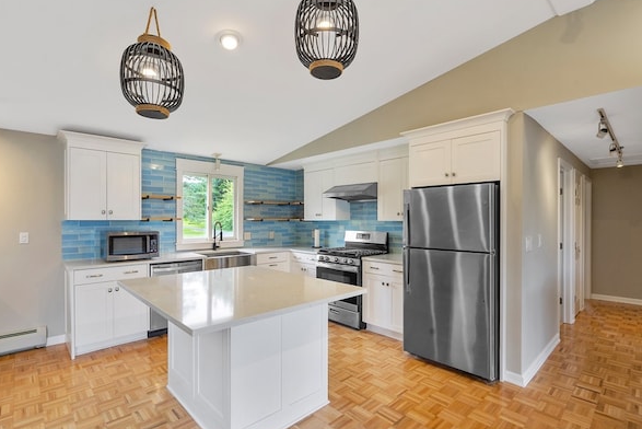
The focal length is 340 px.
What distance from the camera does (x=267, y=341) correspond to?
80.8 inches

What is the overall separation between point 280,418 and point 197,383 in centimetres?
60

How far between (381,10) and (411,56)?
646 millimetres

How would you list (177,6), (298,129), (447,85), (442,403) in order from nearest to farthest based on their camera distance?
(177,6) → (442,403) → (447,85) → (298,129)

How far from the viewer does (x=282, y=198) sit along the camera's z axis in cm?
564

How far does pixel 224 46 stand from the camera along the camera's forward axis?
8.10 ft

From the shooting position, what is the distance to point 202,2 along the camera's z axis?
207 centimetres

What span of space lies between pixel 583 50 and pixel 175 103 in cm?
268

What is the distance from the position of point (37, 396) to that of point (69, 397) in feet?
0.82

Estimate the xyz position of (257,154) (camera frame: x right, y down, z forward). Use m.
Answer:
(-0.90, -0.85, 4.86)

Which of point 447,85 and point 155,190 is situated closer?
point 447,85

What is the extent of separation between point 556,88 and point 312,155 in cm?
285

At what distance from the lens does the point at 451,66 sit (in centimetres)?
300

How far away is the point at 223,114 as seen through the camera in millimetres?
3520

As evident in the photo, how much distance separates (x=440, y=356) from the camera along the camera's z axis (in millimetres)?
2977

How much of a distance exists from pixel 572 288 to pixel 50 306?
6.13 metres

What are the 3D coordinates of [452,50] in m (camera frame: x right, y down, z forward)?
(1.08, -1.34, 2.78)

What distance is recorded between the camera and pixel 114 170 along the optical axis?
3.73m

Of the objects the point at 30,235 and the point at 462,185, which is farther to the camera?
the point at 30,235

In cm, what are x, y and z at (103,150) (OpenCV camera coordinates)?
(-232, -68, 367)

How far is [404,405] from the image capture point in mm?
2416

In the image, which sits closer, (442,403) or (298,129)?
(442,403)

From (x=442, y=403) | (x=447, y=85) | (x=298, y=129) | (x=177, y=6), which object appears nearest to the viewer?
(x=177, y=6)
